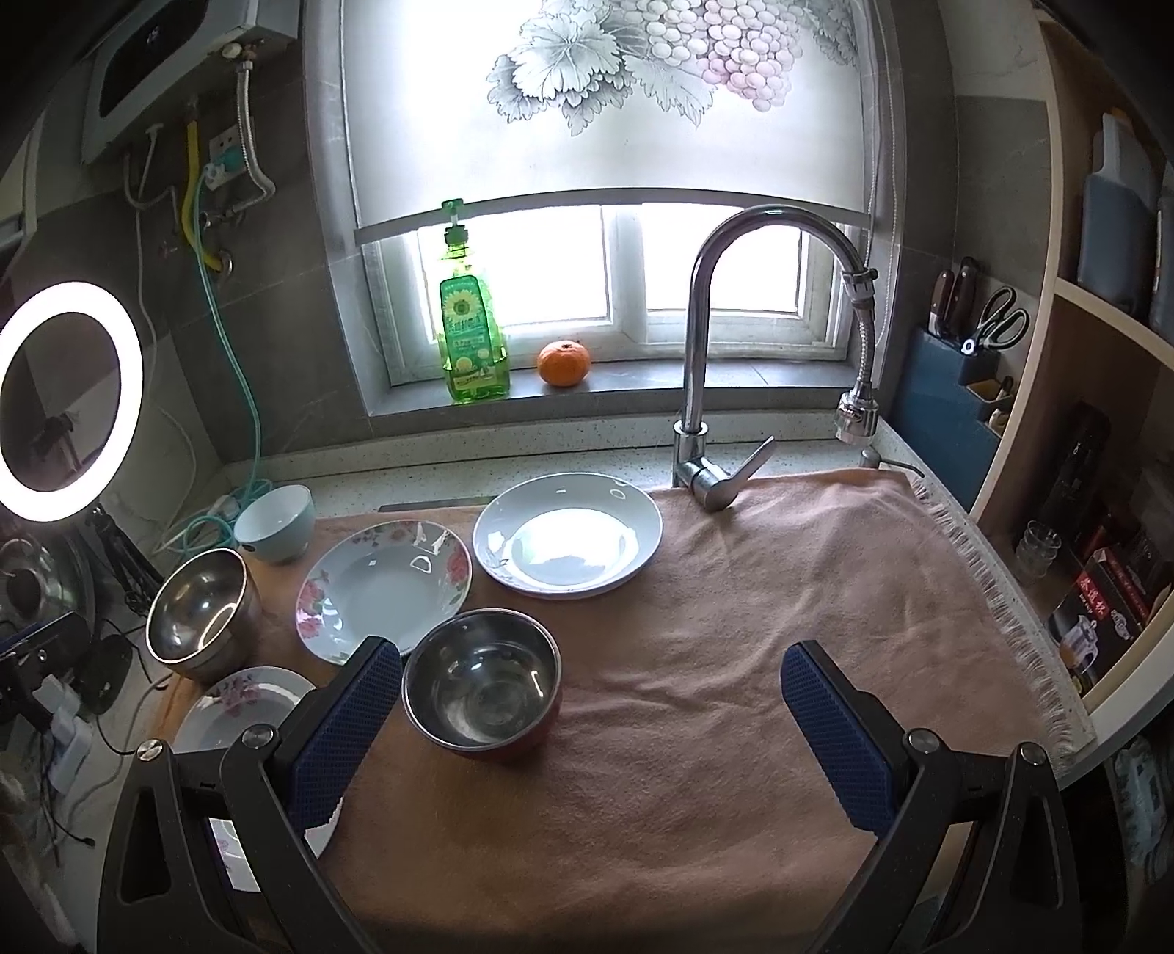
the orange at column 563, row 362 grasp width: 7.5 centimeters
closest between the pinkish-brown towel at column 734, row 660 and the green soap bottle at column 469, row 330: the pinkish-brown towel
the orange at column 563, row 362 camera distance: 59.1 centimeters
